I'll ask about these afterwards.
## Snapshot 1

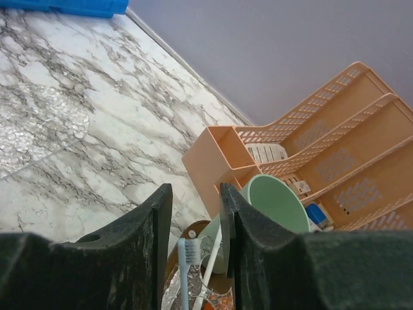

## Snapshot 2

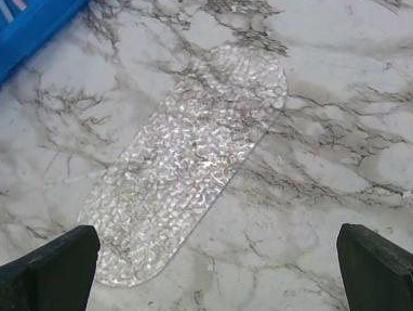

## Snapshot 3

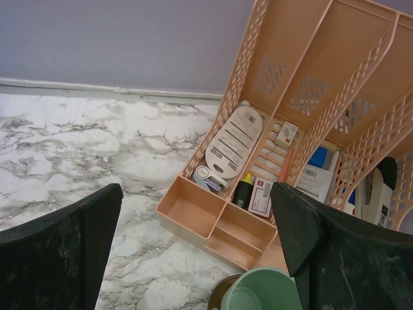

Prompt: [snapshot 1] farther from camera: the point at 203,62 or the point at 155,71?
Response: the point at 203,62

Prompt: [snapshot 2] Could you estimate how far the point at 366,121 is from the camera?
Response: about 15.9 in

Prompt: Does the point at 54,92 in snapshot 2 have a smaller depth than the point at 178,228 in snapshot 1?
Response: no

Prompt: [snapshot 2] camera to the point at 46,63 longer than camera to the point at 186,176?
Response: yes

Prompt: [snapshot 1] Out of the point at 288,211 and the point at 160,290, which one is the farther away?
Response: the point at 288,211

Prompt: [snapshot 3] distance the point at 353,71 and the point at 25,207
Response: about 22.2 in

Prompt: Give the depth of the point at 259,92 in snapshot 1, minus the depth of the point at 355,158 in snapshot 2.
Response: 10.2 in

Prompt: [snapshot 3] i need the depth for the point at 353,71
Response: about 14.9 in

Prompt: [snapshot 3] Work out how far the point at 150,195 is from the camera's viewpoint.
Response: about 17.6 in

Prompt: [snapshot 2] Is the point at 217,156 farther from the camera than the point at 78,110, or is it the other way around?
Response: the point at 78,110

